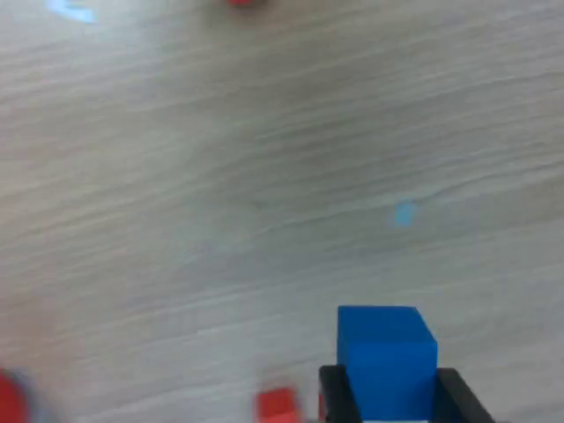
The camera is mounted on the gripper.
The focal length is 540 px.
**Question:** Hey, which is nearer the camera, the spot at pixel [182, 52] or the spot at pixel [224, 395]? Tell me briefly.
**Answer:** Looks like the spot at pixel [182, 52].

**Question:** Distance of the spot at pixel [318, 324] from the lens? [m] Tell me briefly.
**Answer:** Maybe 0.345 metres.

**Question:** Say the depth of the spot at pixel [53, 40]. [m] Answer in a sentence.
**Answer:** I'd say 0.283 metres.

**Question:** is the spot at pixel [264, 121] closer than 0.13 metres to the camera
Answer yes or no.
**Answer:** no

